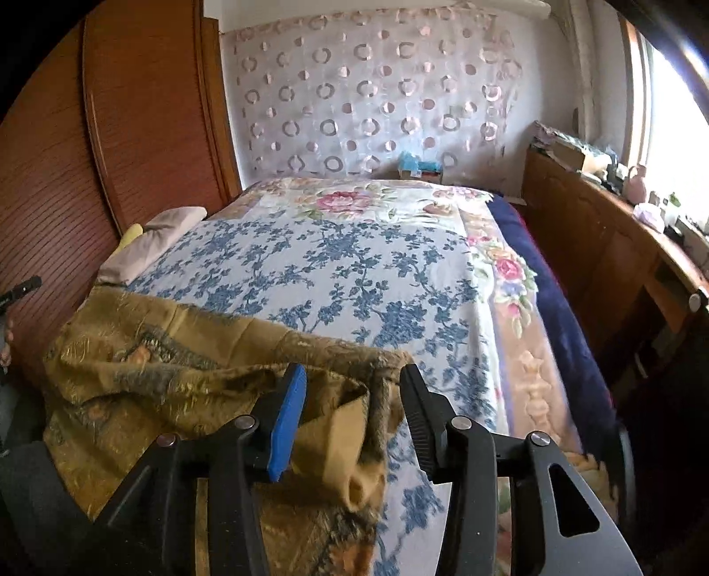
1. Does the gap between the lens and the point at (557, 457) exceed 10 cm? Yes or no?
no
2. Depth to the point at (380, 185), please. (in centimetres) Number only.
136.1
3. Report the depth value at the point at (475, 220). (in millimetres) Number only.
1046
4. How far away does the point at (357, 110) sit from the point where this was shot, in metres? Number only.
1.684
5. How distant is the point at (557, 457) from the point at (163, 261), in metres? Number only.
0.588
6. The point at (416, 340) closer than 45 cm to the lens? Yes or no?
yes
